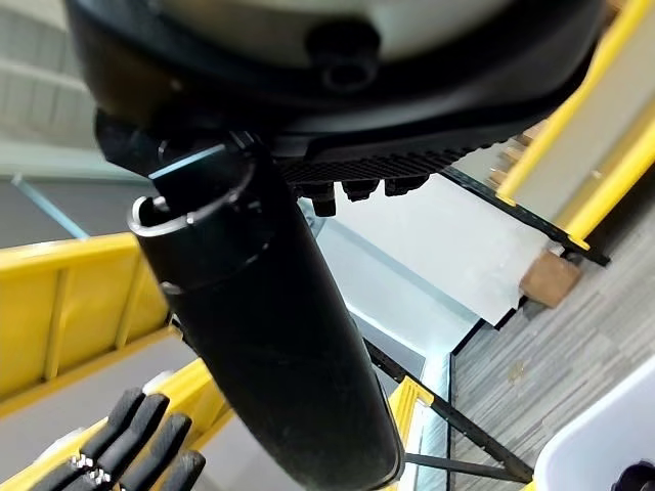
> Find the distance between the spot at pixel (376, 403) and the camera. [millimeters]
74 millimeters
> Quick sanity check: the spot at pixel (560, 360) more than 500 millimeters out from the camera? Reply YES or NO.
YES
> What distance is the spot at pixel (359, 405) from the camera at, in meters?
0.069 meters
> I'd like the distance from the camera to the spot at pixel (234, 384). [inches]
2.5 inches
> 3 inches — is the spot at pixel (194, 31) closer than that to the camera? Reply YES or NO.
YES
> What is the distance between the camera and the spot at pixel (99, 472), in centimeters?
19.0 centimeters
